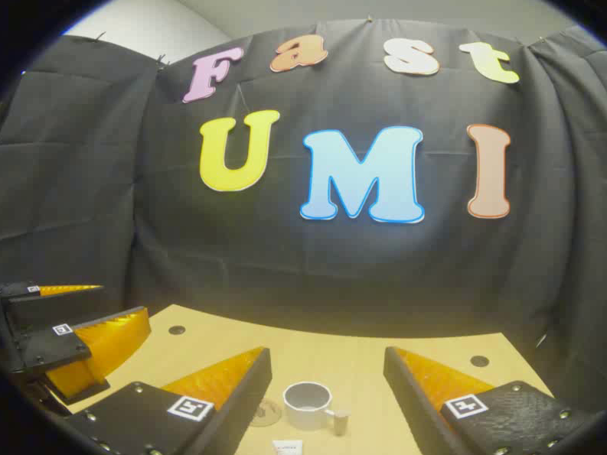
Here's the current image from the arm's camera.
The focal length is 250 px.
Tell me the distance between the spot at <282, 306> and the cup near <307, 405>. [inches]
Answer:
Approximately 17.2 inches.
Tell me the distance between the spot at <480, 193> and the spot at <290, 248>. [inches]
Answer:
Approximately 23.0 inches.
Tell me the distance between the spot at <177, 132> and the spot at <303, 287>. [inches]
Answer:
Approximately 34.5 inches.
Tell me the distance between the spot at <262, 165> and the spot at <287, 105>. [inches]
Answer:
Approximately 9.9 inches.
In this picture, how far from the camera is the spot at <177, 132> in inches?
Answer:
I'd estimate 35.9 inches.
Please report the distance between the lens and the cup near <307, 405>. [inches]
Answer:
The depth is 13.6 inches.
Depth to the spot at <287, 105>, please. [inches]
Answer:
I'd say 29.7 inches.
Which is further off, the spot at <262, 165> or the spot at <480, 193>?
Answer:
Farther: the spot at <262, 165>
